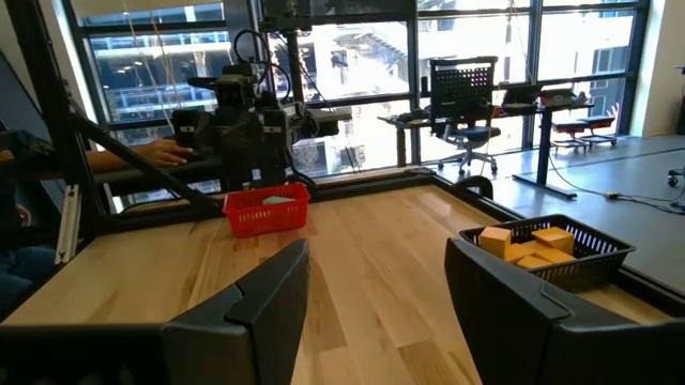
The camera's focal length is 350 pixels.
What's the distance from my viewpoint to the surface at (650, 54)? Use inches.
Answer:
~159.2 inches
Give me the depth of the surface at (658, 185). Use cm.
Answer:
~308.8 centimeters
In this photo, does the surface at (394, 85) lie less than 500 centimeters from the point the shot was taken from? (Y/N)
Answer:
Y
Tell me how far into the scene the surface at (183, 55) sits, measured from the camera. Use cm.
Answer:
~319.4 centimeters
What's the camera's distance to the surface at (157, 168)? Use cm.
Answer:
~69.7 centimeters
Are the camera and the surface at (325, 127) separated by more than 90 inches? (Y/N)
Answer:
N
